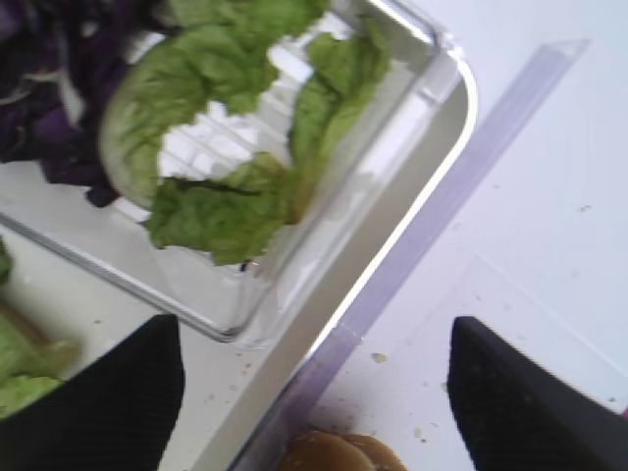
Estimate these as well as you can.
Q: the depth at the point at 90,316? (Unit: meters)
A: 0.230 m
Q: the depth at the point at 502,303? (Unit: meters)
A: 0.245 m
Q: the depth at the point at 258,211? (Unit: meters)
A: 0.201 m
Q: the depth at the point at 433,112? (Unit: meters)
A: 0.173 m
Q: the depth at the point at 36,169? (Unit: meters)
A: 0.212 m
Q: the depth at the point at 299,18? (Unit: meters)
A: 0.193 m
